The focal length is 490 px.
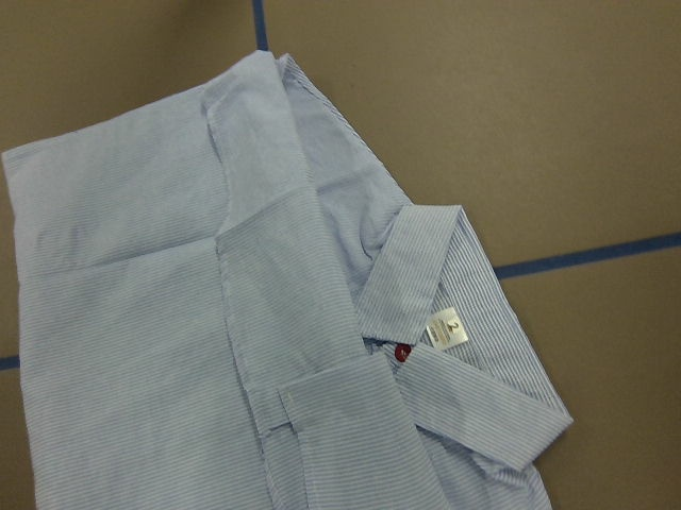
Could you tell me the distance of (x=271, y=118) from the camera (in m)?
0.405

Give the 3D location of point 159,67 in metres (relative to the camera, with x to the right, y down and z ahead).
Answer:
(-0.169, -0.172, 0.455)

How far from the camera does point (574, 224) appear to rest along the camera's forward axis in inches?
13.96

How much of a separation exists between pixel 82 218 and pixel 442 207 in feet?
0.970

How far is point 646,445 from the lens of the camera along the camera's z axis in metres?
0.305

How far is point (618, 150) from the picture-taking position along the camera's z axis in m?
0.368

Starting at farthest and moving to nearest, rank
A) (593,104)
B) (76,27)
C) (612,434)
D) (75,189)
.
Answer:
1. (76,27)
2. (75,189)
3. (593,104)
4. (612,434)

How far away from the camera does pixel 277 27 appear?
45.1 cm

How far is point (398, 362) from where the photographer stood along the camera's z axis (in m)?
0.331

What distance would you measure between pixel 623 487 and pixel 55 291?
0.424 meters

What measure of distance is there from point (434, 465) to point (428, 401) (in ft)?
0.130

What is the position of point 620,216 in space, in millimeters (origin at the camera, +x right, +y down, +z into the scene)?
(200, -27, 352)

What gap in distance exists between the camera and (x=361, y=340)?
0.329 m

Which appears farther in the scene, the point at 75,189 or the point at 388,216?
the point at 75,189

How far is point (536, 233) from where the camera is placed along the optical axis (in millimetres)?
356

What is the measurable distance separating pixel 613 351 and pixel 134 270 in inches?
13.80

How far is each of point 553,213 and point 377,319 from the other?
0.497 feet

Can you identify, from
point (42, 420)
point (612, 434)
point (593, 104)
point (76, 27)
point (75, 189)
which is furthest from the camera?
point (76, 27)

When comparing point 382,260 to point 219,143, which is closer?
point 382,260

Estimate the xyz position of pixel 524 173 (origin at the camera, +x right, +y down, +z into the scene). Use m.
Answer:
(0.138, -0.060, 0.372)

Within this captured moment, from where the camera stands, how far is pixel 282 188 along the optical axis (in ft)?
1.259

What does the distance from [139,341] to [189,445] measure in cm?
8.4

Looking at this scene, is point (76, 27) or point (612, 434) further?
point (76, 27)
